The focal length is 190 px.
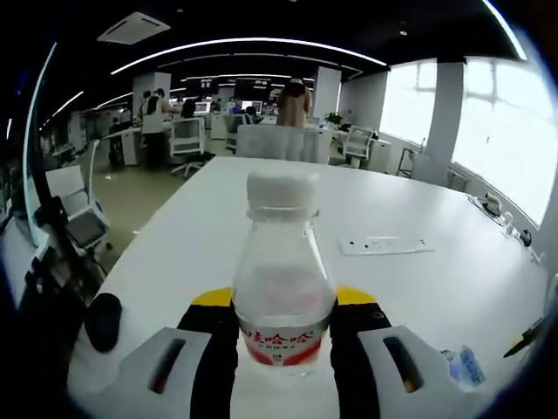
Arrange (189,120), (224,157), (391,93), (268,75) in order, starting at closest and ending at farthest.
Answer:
(224,157)
(189,120)
(391,93)
(268,75)

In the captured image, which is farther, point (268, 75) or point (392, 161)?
point (268, 75)

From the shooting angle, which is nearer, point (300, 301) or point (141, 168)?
point (300, 301)

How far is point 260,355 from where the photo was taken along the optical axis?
82 millimetres

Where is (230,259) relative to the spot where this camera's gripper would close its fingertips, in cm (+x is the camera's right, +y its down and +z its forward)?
(-9.2, 4.1, 18.1)

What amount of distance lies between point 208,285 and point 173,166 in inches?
126.13

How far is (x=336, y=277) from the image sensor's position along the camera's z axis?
0.293m

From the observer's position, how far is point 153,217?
0.373m

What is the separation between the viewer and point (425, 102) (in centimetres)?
210.6

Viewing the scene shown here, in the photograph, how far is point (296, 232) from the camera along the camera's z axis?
7.4 centimetres

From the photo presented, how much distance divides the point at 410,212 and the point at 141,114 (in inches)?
147.76

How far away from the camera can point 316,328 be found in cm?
7.5

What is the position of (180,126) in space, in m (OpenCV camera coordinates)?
(-1.447, -1.135, 2.098)

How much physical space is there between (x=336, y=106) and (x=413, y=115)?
2.763 meters

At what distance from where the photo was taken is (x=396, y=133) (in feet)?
10.087

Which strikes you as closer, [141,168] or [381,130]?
[141,168]

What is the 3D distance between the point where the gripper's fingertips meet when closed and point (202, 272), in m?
0.205

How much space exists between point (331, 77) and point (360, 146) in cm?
313.3

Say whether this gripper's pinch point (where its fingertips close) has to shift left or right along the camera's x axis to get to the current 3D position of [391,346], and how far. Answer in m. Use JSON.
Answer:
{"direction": "right", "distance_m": 0.044}

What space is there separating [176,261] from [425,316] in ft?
1.483

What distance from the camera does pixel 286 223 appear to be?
0.072m

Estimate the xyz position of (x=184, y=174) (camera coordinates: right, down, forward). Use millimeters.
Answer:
(-1552, -517, 2525)

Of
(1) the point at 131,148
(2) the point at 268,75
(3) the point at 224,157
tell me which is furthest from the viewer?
(2) the point at 268,75

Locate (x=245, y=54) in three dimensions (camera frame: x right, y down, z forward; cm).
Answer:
(-103.8, -404.8, 355.2)

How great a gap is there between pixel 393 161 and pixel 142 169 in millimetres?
4770

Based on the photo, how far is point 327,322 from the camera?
0.079 meters

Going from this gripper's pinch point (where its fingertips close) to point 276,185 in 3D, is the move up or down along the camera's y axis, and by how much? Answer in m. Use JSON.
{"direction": "up", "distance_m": 0.059}
